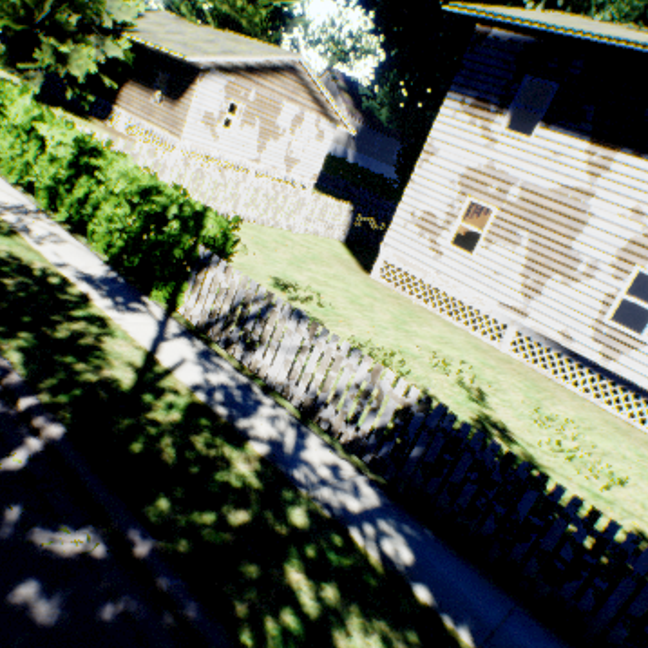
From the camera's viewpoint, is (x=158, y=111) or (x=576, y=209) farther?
(x=158, y=111)

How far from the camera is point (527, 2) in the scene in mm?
27350

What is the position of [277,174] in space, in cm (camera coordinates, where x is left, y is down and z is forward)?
(264, -832, 3288)

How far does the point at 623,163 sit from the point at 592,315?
387 cm

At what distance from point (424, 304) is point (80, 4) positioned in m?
21.7

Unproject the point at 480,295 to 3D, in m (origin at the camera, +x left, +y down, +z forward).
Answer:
(-4.58, -0.78, 17.27)

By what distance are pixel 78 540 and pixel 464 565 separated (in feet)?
13.0

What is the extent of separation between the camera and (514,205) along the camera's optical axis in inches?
658

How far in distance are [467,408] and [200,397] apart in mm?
5946

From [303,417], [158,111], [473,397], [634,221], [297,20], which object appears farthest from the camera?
[297,20]

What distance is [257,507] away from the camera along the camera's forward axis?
570 centimetres

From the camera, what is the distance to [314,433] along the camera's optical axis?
764 cm

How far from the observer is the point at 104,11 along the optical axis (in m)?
26.0

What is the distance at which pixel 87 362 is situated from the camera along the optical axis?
701 centimetres

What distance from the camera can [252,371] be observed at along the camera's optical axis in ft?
29.2

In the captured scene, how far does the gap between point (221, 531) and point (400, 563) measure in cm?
189

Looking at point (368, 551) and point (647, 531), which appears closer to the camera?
point (368, 551)

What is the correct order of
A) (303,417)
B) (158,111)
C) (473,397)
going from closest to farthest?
(303,417) < (473,397) < (158,111)

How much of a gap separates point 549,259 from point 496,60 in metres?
5.97

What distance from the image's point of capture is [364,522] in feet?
20.4

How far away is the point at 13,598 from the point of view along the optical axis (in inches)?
153

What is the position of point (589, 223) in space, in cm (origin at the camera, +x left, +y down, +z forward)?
(-691, -259, 1552)

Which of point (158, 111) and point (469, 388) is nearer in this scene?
point (469, 388)
